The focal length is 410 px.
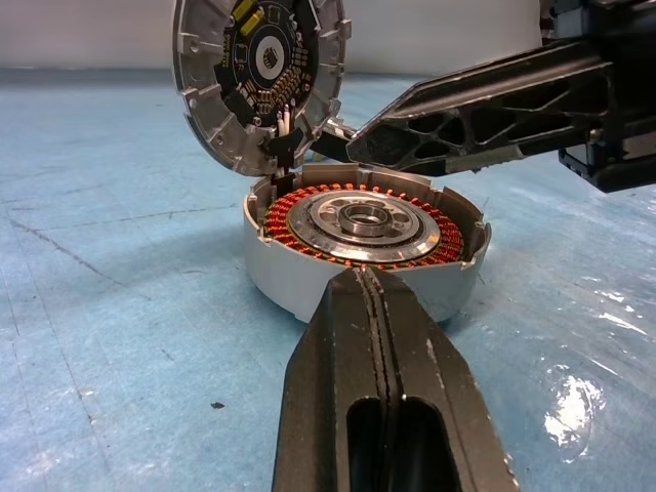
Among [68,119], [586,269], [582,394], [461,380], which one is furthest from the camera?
[68,119]

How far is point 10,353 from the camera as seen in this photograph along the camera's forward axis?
0.119 metres

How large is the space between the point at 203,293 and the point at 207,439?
0.063 metres

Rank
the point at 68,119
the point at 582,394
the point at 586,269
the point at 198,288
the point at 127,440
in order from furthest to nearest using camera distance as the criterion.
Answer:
the point at 68,119 → the point at 586,269 → the point at 198,288 → the point at 582,394 → the point at 127,440

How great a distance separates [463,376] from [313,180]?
142 mm

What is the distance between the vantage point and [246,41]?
15.2 cm

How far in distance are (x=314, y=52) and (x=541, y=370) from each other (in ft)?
0.512

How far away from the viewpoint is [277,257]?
130 millimetres

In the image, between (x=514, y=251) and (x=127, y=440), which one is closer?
(x=127, y=440)

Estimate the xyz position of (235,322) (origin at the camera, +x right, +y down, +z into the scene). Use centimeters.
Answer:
(-3.4, 2.7, 14.4)

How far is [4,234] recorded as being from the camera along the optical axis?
0.175 metres

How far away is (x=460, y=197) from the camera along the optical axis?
0.169 m

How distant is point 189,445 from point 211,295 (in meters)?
0.063

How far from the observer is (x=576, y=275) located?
197mm

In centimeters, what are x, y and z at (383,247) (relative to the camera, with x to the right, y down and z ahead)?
(1.9, 0.0, 14.4)

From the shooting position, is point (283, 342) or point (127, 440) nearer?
point (127, 440)

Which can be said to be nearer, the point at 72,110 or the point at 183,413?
the point at 183,413

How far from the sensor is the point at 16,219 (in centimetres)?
18.7

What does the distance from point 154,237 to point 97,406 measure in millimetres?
95

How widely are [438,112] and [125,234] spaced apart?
0.151 meters

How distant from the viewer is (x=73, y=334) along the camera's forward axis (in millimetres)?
130

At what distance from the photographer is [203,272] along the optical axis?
16.8cm

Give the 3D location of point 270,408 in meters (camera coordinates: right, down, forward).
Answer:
(-0.017, 0.046, 0.114)
